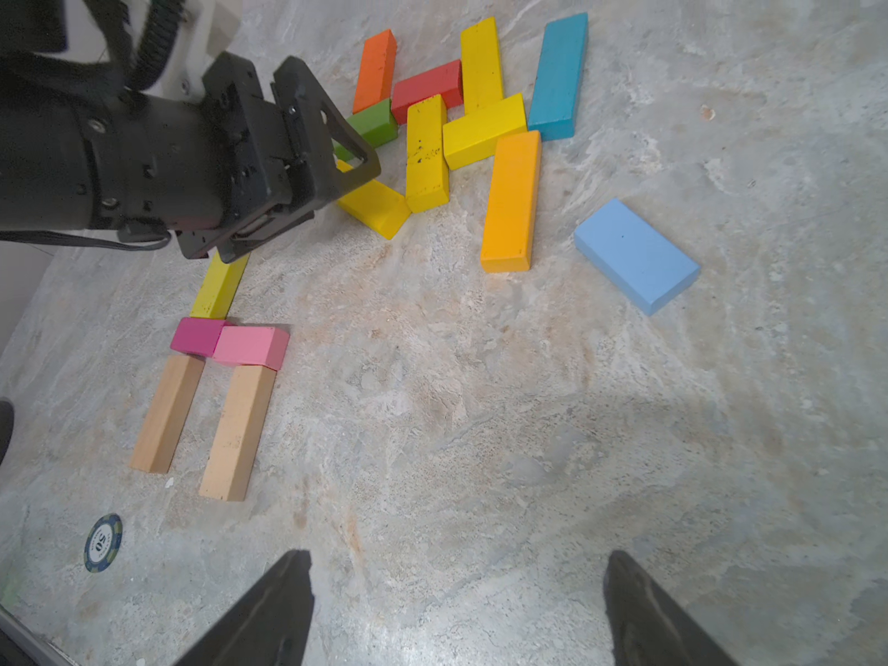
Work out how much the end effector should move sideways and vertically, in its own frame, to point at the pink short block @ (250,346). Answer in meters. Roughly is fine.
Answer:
left by 0.16, then down by 0.04
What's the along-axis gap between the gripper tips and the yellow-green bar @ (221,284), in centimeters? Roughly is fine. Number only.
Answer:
26
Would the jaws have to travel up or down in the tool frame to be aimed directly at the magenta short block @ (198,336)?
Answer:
down
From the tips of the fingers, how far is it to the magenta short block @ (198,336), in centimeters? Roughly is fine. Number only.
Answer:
32
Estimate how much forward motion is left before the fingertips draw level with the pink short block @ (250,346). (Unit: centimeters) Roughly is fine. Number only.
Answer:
20
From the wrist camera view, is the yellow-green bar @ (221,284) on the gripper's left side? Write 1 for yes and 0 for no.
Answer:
1
